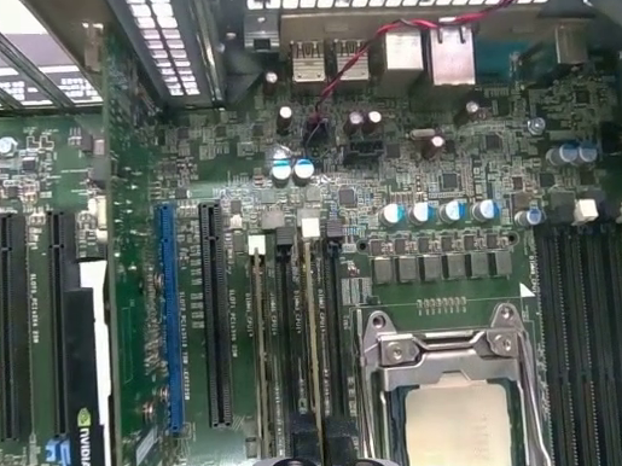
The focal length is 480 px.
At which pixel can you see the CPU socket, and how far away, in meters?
[454, 420], 0.194 meters

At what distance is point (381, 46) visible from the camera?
7.47 inches

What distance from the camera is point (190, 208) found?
20.0 centimetres

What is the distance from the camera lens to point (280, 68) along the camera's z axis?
0.664 ft

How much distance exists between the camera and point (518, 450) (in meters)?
0.198

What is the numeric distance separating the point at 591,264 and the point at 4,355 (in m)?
0.245

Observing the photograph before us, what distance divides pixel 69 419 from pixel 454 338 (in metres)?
0.147

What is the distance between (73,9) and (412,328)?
0.165m

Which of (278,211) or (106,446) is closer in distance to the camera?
(106,446)

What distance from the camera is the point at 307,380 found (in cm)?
19.2

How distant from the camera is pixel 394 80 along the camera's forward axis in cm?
19.7

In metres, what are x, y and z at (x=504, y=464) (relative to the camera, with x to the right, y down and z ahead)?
(0.079, 0.095, 0.195)

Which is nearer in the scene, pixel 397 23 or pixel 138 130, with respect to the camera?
pixel 138 130

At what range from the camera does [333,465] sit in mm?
124

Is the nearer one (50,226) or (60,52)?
(60,52)

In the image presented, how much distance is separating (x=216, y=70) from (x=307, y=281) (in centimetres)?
8.7

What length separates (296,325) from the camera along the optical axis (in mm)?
197

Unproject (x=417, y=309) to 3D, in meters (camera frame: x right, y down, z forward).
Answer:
(0.045, 0.033, 0.205)
